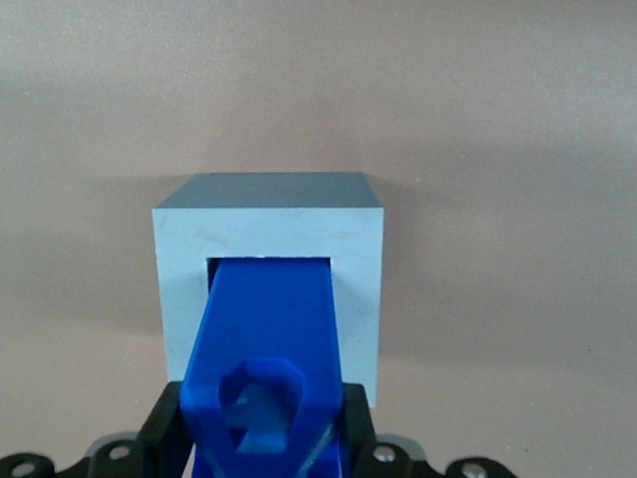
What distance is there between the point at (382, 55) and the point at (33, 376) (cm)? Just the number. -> 27.8
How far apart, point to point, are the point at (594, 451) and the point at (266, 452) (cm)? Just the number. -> 27.3
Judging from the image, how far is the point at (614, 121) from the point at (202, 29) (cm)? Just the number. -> 21.7
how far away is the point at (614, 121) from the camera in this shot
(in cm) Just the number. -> 26.1
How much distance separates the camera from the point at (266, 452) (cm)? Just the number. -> 13.7
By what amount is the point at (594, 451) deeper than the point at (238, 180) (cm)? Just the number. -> 7.3
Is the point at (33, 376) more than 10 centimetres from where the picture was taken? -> yes
